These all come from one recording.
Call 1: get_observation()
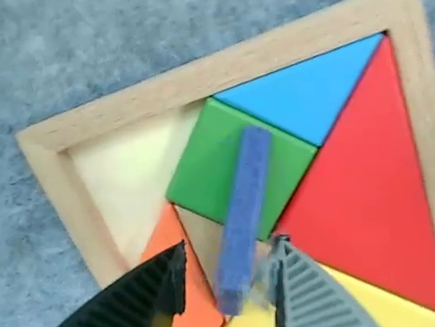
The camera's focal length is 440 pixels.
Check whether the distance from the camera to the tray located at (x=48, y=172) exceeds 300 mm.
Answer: no
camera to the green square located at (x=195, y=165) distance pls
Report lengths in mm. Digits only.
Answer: 135
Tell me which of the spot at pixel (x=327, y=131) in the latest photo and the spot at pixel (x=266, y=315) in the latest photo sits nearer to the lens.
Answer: spot at pixel (x=327, y=131) in the latest photo
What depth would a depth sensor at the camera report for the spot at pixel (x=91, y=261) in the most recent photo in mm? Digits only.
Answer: 149
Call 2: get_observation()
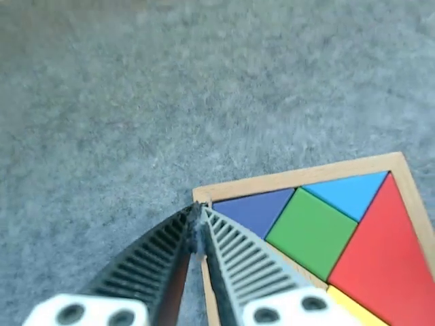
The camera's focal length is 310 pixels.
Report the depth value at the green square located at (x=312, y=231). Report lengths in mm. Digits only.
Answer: 162
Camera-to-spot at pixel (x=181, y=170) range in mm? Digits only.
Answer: 196
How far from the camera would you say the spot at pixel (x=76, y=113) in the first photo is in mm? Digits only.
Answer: 132
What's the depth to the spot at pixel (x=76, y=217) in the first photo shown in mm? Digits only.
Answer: 144
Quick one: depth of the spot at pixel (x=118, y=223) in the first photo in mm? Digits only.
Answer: 150
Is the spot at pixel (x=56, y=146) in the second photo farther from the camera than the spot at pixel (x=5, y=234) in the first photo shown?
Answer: yes
